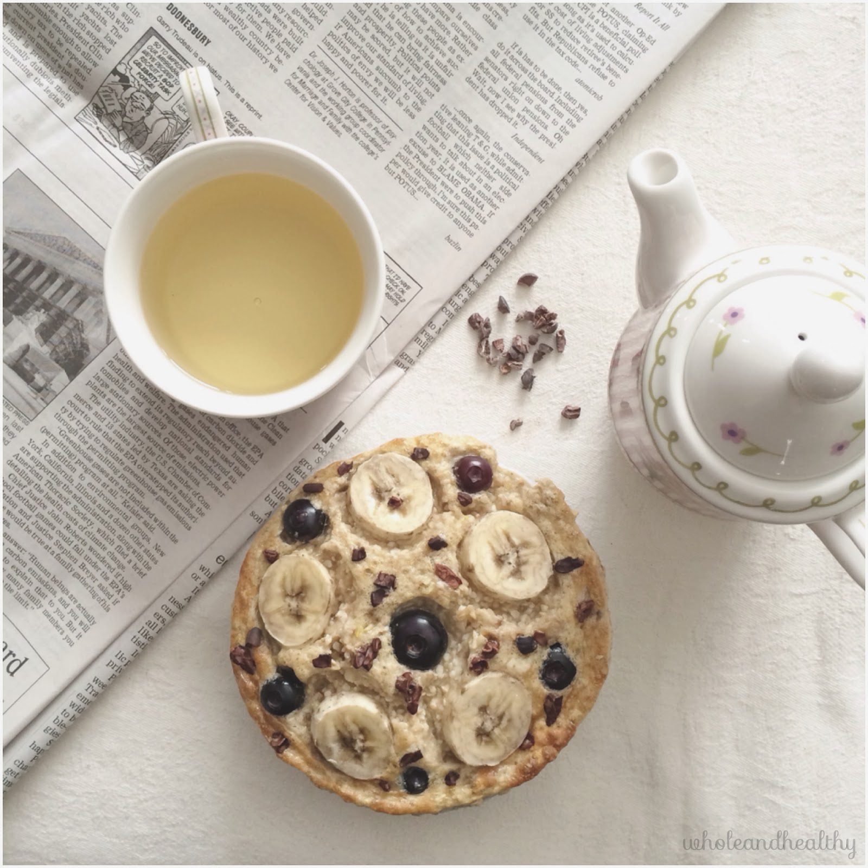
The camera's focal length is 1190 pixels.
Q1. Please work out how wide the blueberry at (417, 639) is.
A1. 1.6 cm

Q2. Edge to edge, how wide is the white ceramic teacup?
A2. 8.0 cm

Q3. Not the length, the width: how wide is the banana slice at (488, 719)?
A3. 2.9 cm

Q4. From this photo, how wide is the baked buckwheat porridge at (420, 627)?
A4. 11.4 cm

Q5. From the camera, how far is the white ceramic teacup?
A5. 35.2 cm

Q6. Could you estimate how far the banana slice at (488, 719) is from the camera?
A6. 35.5 cm

